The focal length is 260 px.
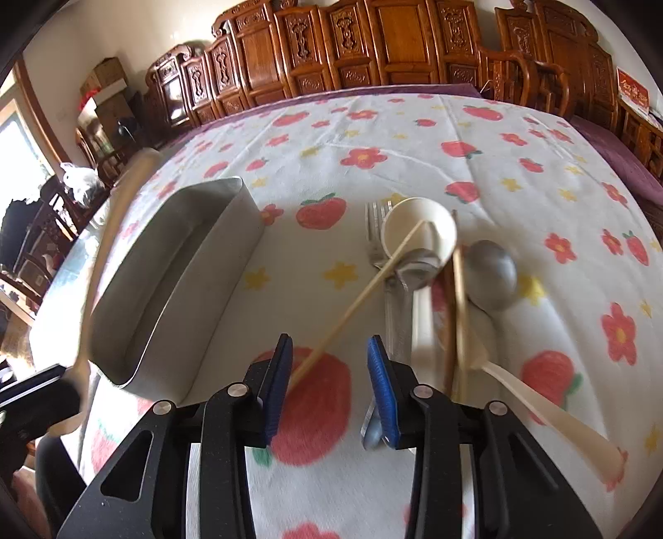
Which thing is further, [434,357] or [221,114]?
[221,114]

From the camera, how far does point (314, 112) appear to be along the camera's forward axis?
0.439 meters

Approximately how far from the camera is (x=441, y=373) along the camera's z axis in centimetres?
12.1

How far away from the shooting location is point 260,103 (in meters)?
1.077

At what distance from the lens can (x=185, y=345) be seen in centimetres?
15.6

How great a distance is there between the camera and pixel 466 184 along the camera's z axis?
0.722 feet

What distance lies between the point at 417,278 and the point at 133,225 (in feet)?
1.594

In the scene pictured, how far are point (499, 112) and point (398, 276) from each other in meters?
0.439

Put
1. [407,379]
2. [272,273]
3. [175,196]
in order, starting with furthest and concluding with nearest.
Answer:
1. [175,196]
2. [272,273]
3. [407,379]

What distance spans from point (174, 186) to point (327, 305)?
423mm

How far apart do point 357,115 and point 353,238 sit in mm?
305

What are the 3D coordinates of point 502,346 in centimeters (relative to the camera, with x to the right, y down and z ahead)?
(10.9, 4.2, 13.0)

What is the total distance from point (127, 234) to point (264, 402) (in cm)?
46.5

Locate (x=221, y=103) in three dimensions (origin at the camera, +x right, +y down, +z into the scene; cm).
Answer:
(-62.7, -101.1, 111.2)

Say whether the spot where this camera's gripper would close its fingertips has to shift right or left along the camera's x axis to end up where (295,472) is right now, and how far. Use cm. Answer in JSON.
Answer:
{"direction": "left", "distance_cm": 2.1}

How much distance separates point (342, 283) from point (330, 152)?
0.211 m

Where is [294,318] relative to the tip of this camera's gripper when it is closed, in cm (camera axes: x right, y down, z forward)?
(-2.6, -0.9, 5.0)

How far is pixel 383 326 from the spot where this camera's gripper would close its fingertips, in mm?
46

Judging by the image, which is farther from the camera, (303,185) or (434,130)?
(434,130)

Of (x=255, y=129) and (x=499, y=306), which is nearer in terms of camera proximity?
(x=499, y=306)

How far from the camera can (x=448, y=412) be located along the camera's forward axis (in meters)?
0.065

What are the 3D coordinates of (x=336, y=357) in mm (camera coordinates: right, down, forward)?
(4, 48, 155)

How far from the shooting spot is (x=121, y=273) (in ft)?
0.635

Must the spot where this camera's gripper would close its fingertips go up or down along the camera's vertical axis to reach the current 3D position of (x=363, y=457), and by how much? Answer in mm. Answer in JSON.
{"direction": "down", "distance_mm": 62}

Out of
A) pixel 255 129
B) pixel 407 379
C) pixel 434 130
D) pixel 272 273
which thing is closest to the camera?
pixel 407 379

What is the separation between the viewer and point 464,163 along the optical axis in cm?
24.0

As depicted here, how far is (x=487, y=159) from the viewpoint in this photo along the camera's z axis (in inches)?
9.45
